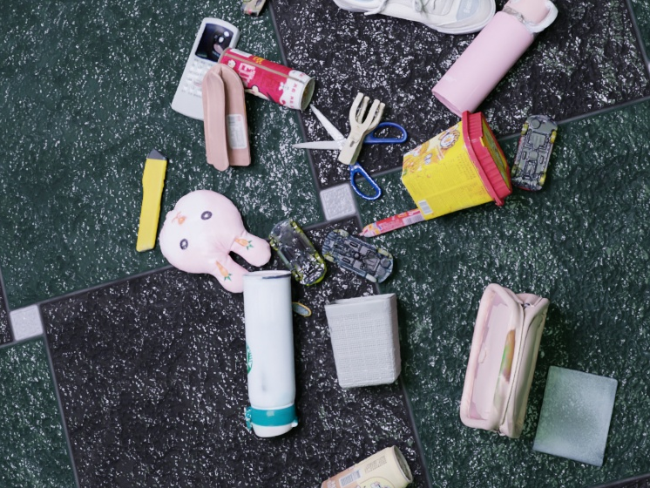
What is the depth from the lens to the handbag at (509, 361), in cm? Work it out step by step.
Edges: (516, 293), (487, 430)
Physical size across the line of sight ≈ 17.5 cm
Apparent size = √((516 − 487)² + (430 − 293)²) = 140 px
Focal length ≈ 800 px
Distance from the camera = focal length × physical size / apparent size = 800 × 17.5 / 140 = 100.0 cm
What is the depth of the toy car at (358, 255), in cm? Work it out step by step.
Edges: (323, 240), (392, 271)
Physical size across the line of sight ≈ 10.7 cm
Apparent size = √((392 − 323)² + (271 − 240)²) = 76 px
Distance from the camera = focal length × physical size / apparent size = 800 × 10.7 / 76 = 112.6 cm
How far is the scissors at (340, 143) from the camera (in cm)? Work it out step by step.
Edges: (293, 146), (379, 185)
Physical size across the line of sight ≈ 13.6 cm
Apparent size = √((379 − 293)² + (185 − 146)²) = 94 px
Distance from the camera = focal length × physical size / apparent size = 800 × 13.6 / 94 = 115.7 cm
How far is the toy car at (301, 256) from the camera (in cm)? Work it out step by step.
Edges: (275, 224), (319, 282)
Physical size across the line of sight ≈ 10.3 cm
Apparent size = √((319 − 275)² + (282 − 224)²) = 73 px
Distance from the camera = focal length × physical size / apparent size = 800 × 10.3 / 73 = 112.9 cm
